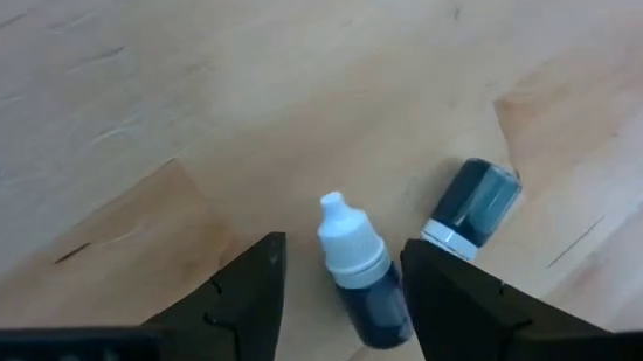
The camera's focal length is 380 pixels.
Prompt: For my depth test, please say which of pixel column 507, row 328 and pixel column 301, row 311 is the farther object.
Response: Pixel column 301, row 311 is further away.

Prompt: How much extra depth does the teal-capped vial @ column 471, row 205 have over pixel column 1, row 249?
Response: Close to 3.5cm.

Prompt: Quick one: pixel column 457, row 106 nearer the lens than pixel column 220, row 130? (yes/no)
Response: No.

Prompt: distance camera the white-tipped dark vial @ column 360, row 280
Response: It's roughly 10.1cm from the lens.

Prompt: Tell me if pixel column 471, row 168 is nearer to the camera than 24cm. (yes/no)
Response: Yes.

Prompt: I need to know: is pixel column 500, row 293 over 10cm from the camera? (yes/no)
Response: No.

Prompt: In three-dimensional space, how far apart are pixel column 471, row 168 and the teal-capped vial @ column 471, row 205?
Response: I'd say 1.1cm.

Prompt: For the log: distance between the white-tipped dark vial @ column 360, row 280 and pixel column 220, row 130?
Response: Close to 5.3cm.

